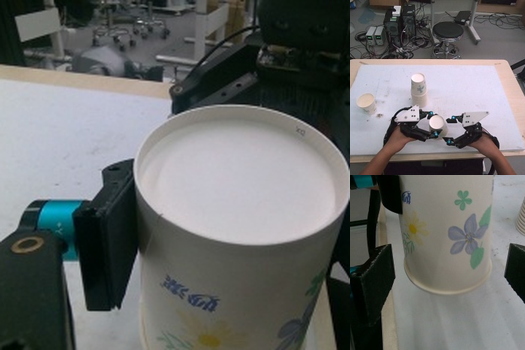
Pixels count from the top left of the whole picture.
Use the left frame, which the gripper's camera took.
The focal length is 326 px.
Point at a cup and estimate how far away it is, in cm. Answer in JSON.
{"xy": [238, 224], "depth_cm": 7.9}
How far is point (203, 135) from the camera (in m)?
0.107
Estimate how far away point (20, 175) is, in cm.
30.6
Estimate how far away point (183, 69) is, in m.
2.438
